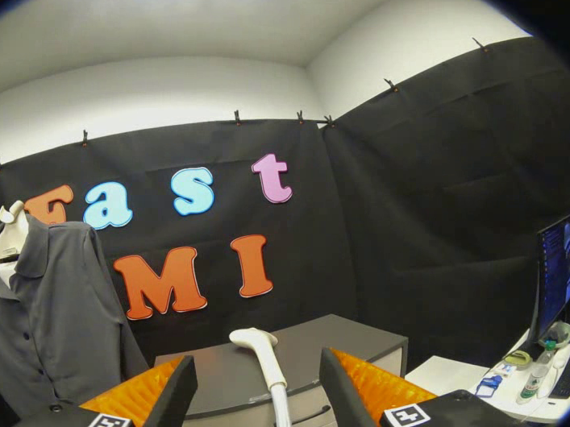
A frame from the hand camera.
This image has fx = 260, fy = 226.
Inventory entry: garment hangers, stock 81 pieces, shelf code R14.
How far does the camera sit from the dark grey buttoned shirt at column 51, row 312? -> Approx. 13 inches
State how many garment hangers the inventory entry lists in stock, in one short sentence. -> The entry lists 81 pieces in stock.
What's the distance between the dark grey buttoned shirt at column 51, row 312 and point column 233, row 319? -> Approx. 35 inches
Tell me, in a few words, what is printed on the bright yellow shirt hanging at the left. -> The shirt is grey, not yellow.
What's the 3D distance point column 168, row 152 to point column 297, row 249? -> Approx. 35 inches
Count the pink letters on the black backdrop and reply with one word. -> One
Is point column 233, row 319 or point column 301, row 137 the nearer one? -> Point column 233, row 319
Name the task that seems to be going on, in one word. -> Hanging
